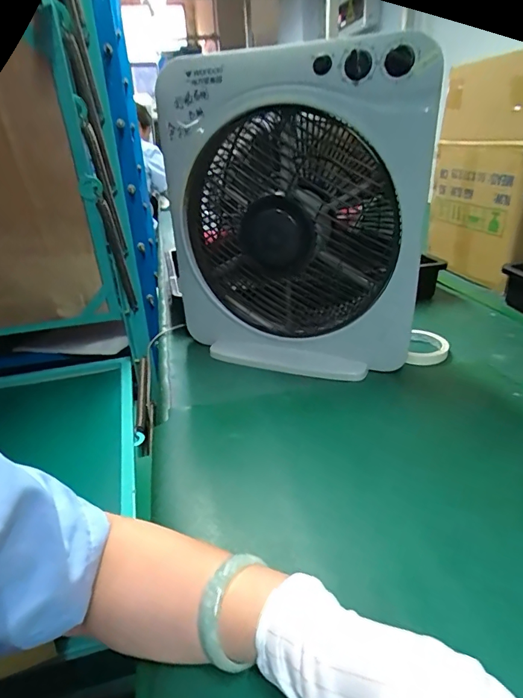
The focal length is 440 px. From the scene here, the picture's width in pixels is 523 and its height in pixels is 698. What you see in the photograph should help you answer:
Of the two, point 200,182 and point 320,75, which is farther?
point 200,182

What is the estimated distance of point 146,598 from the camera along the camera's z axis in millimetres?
310

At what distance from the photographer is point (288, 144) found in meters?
0.538

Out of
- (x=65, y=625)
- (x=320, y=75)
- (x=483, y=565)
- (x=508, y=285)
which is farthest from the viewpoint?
(x=508, y=285)

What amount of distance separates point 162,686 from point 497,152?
3.059 ft

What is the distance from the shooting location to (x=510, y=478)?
45.9cm

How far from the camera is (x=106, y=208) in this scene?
0.774m

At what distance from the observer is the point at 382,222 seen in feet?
1.828

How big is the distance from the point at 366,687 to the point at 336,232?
18.96 inches

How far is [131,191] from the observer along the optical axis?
0.844m

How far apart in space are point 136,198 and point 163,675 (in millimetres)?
778

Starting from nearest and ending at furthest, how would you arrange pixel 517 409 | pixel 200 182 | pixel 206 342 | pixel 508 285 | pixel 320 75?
1. pixel 320 75
2. pixel 517 409
3. pixel 200 182
4. pixel 206 342
5. pixel 508 285

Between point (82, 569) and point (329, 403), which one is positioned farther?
point (329, 403)

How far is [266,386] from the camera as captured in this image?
2.111 feet

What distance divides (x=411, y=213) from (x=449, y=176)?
0.426 m

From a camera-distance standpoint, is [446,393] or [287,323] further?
[287,323]

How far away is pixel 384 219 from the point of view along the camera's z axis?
549 millimetres

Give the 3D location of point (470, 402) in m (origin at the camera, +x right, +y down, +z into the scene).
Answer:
(0.274, 0.071, 0.575)

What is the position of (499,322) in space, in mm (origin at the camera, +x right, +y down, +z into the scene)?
(435, -49, 801)

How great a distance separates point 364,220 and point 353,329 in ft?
0.524

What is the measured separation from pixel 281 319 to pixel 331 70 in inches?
12.68

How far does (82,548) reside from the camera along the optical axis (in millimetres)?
315

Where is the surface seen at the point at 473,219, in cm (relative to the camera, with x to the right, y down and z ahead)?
(45.2, -27.6, 93.4)
